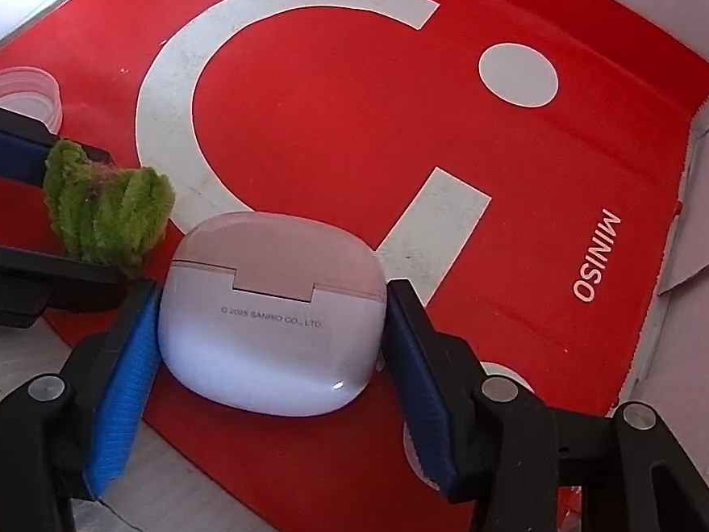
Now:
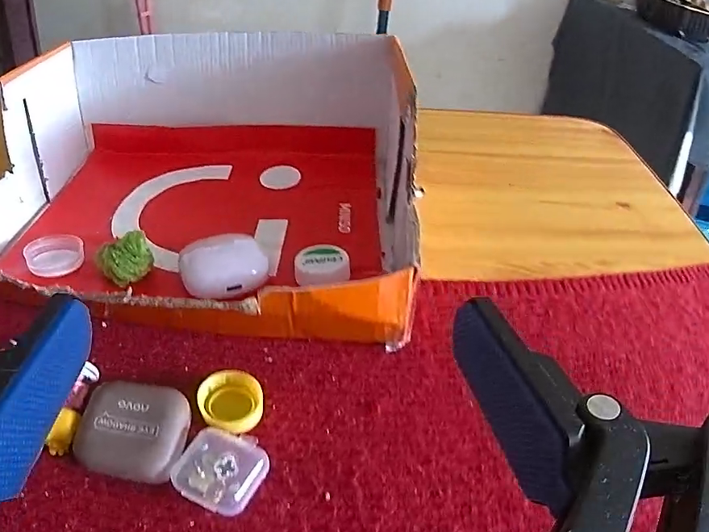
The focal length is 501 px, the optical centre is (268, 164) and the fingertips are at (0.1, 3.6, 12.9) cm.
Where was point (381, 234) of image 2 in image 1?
[644, 333]
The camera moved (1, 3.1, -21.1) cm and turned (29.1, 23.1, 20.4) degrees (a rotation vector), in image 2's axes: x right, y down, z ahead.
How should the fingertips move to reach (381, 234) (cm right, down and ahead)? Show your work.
Same point in image 1: (644, 333)
Lens distortion: noticeable, but triangulation still works here
Without the rotation = (644, 333) rotated by (-29.1, -23.1, -20.4) degrees = (521, 481)
Parallax in y = 481 - 234 = 247 px
Pixels from centre = 481 - 164 = 317 px
Depth = (focal length · move down - pixels from centre · move ahead) / parallax = (501 · 3.1 - 317 · (-21.1)) / 247 = (1553.1 - (-6688.7)) / 247 = 8241.8 / 247 = 33.4 cm
Right of the camera ≈ 7.7 cm
Down from the camera ≈ 4.8 cm
Offset = (right, down, depth) - fingertips = (7.7, 4.8, 33.4) - (0.1, 3.6, 12.9) = (7.6, 1.2, 20.5) cm
Between the fingers? no
